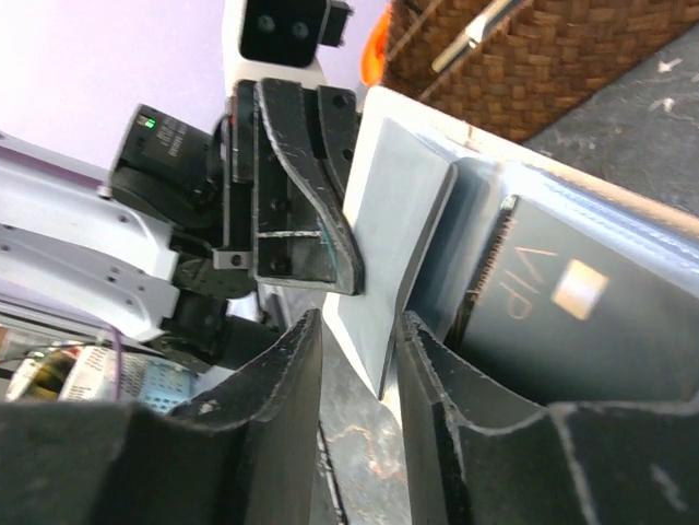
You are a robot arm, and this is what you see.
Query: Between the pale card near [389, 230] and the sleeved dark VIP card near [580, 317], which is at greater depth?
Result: The pale card.
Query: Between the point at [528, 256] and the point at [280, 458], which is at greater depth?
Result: The point at [528, 256].
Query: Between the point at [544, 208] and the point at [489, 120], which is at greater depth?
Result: The point at [489, 120].
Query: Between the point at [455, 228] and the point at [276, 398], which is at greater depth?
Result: The point at [455, 228].
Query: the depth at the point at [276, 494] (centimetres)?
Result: 6.8 centimeters.
